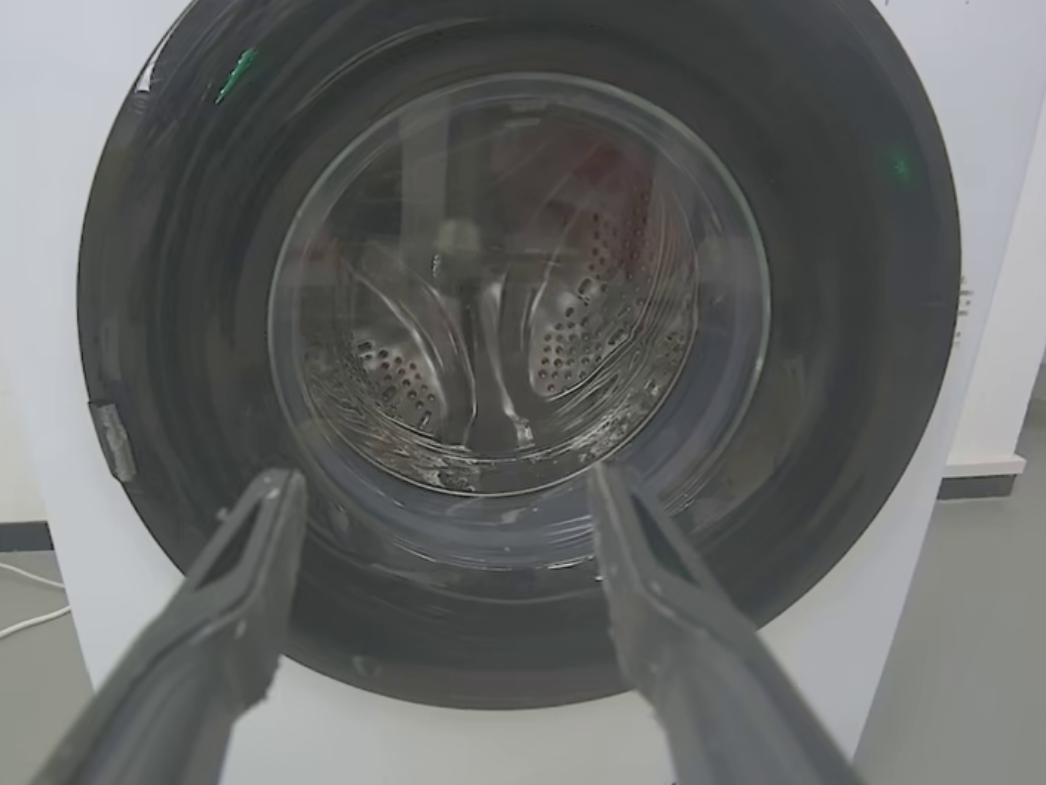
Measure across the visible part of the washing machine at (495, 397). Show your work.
Physical size ≈ 59.2 cm
Edge pixels: (14, 397), (960, 397)
Size in pixels = 960 - 14 = 946 px
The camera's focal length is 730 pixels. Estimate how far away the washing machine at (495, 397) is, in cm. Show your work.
Depth = focal length * physical size / size in pixels = 730 * 59.2 / 946 = 45.7 cm
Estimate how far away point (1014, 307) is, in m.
1.107
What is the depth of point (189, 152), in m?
0.359
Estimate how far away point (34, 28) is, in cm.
34.8
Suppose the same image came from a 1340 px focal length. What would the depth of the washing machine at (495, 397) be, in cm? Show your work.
Depth = focal length * physical size / size in pixels = 1340 * 59.2 / 946 = 83.9 cm
